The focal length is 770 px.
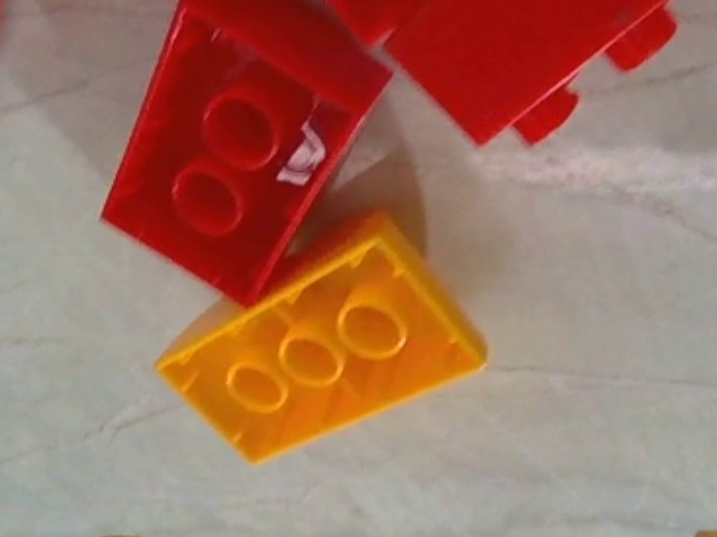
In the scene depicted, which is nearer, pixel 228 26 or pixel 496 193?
pixel 228 26

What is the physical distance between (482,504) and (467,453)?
0.02 metres

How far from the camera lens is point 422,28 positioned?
0.318ft

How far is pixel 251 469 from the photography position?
21.0 centimetres

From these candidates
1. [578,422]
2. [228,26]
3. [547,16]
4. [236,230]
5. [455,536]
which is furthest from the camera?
[455,536]

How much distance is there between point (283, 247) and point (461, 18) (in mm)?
53

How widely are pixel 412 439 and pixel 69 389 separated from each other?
9.6 cm

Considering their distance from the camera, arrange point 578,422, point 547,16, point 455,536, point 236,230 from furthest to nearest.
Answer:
1. point 455,536
2. point 578,422
3. point 236,230
4. point 547,16

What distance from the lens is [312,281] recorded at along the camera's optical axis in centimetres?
13.6

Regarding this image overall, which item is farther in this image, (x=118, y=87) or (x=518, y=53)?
(x=118, y=87)

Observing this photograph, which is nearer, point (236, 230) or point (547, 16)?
point (547, 16)

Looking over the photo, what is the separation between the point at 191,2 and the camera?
0.371 feet

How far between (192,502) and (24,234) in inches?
3.65

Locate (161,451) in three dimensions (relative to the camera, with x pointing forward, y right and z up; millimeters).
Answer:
(217, -55, -51)

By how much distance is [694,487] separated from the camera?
167mm

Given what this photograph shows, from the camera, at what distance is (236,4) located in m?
0.12

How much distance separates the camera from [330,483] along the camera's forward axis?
0.20 metres

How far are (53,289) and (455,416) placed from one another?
10.2 cm

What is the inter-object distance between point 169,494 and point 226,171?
0.13 metres

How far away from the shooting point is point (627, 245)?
0.459 feet

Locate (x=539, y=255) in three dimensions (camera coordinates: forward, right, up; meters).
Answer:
(0.147, 0.035, 0.002)

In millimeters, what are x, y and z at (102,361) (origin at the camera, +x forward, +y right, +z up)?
(202, -66, -24)

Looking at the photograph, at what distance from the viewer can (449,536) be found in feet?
0.66
